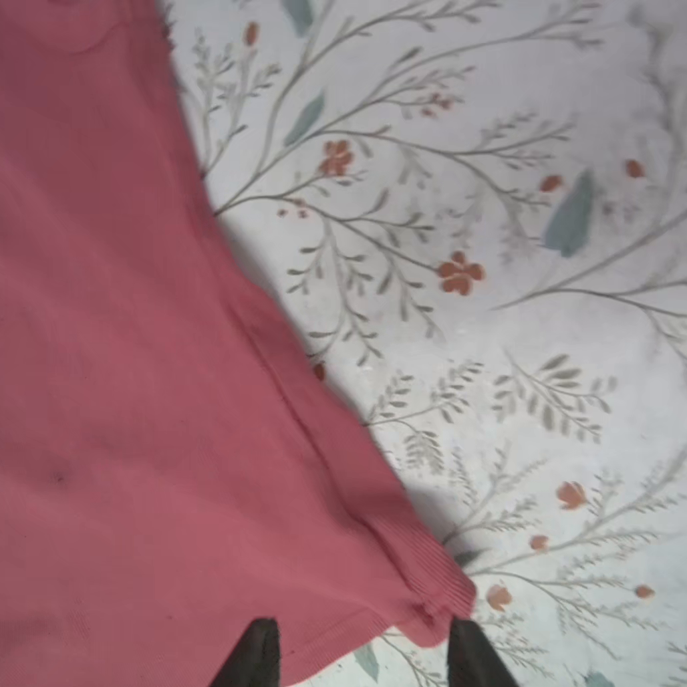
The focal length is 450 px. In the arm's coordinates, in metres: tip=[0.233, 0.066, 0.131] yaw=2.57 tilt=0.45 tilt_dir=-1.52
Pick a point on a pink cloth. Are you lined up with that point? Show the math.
Pink cloth: pixel (125, 486)
Going straight down, the gripper lands at: (430, 473)
Error right in the image ~ -0.174 m
Error up in the image ~ -0.019 m
Image right, in the arm's axes = (cos(yaw), sin(yaw)) = (cos(2.57), sin(2.57)) = (-0.841, 0.541)
Image up, in the arm's axes = (-sin(yaw), cos(yaw)) = (-0.541, -0.841)
Move = error right * image right + error up * image up = -0.174 * (-0.841, 0.541) + (-0.019) * (-0.541, -0.841) = (0.157, -0.078) m
New position = tip + move = (0.233, 0.066) + (0.157, -0.078) = (0.390, -0.012) m
Distance to move = sqrt(0.157**2 + (-0.078)**2) = 0.175 m
Lined up (within 0.02 m)? 0.175 >= 0.02, so no
